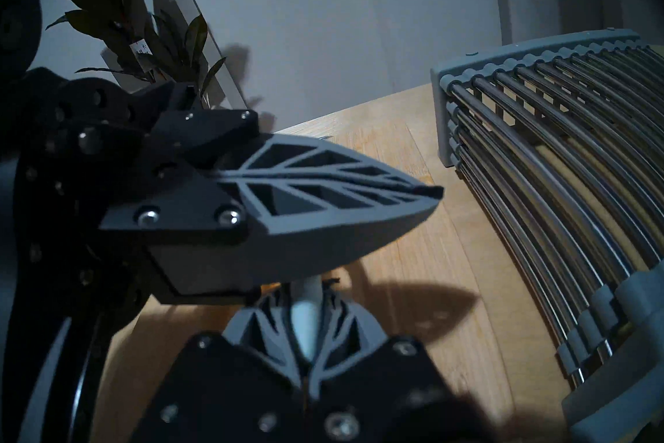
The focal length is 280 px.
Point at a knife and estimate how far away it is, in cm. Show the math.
Location: (303, 319)
Edge pixels: (290, 318), (322, 318)
Apparent size = 322 - 290 = 32 px
Actual size ~ 1.0 cm
Depth = focal length * actual size / apparent size = 280 * 1.0 / 32 = 8.8 cm
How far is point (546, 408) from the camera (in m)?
0.10
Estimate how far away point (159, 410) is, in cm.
5.4
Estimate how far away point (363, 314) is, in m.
0.09
